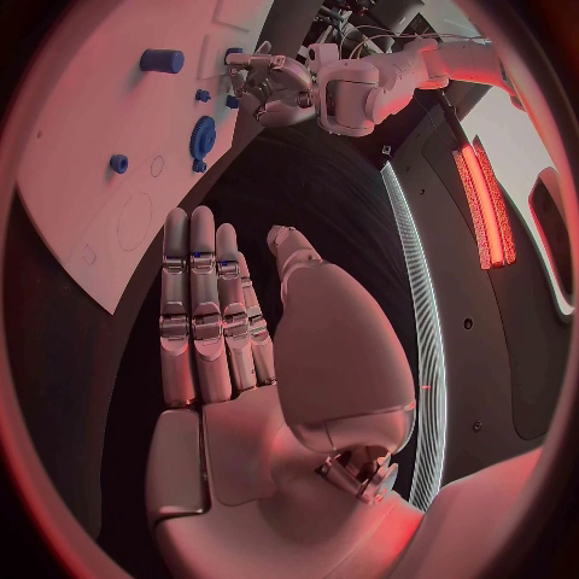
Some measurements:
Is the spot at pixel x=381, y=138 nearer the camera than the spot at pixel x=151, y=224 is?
No.

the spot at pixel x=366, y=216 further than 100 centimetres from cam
Yes.

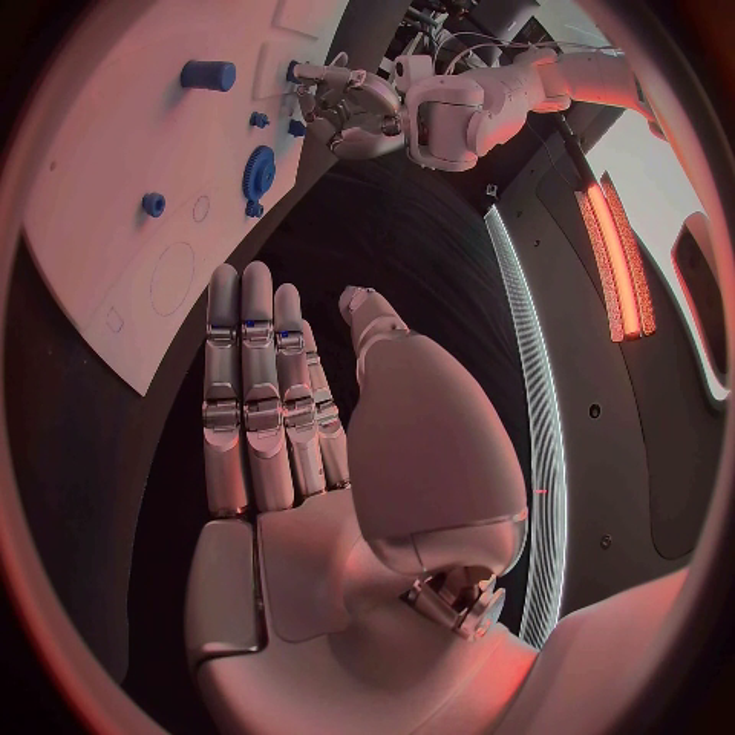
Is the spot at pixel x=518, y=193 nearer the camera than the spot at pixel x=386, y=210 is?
No.

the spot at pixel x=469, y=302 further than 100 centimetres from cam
Yes.

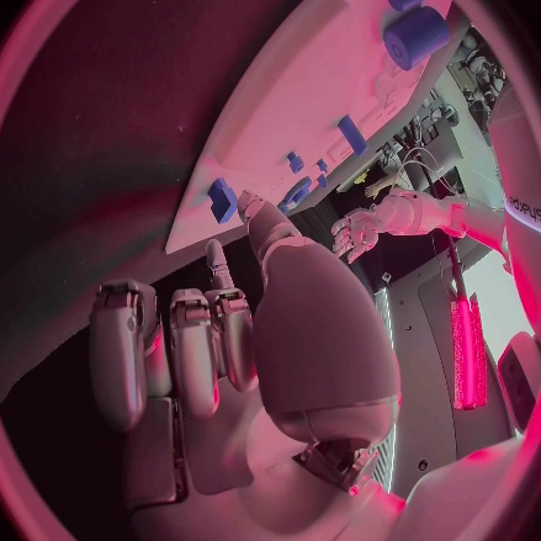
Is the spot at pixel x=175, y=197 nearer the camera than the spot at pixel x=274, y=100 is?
No.

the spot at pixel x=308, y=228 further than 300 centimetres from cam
No.

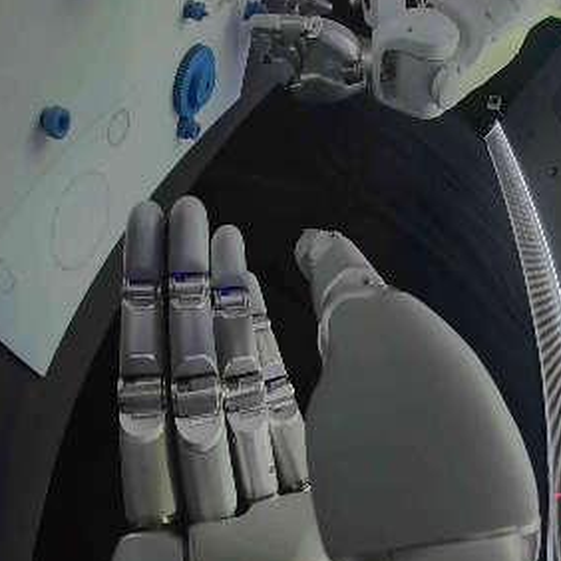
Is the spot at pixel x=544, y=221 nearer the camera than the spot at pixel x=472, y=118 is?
Yes.

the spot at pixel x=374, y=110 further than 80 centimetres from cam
Yes.

